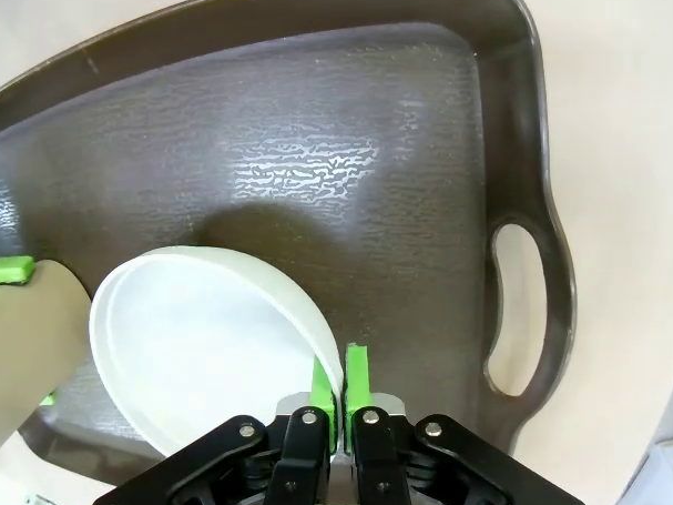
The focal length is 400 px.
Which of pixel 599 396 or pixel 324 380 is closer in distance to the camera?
pixel 324 380

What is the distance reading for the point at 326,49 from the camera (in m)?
0.15

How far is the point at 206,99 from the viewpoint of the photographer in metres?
0.16

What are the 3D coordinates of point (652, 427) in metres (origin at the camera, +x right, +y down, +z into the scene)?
(0.215, 0.118, 0.193)

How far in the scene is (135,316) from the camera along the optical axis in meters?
0.16

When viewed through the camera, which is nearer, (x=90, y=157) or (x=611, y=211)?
(x=611, y=211)

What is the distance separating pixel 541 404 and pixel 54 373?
0.25m

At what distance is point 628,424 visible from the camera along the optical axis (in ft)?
0.64

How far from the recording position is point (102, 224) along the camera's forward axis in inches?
7.42

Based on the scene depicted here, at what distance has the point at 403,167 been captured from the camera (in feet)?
0.52

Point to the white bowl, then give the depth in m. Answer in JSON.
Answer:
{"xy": [197, 339], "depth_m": 0.169}

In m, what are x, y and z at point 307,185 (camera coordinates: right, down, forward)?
(-0.012, -0.028, 0.167)

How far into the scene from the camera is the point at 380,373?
0.643 ft

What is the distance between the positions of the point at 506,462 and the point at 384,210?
0.11 metres

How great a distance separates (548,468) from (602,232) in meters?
0.16

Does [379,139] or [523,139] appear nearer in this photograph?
[523,139]

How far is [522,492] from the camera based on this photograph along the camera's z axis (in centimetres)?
7.1

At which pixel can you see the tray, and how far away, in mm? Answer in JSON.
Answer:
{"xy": [340, 151], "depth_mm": 161}

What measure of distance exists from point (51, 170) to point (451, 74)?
20.9 centimetres
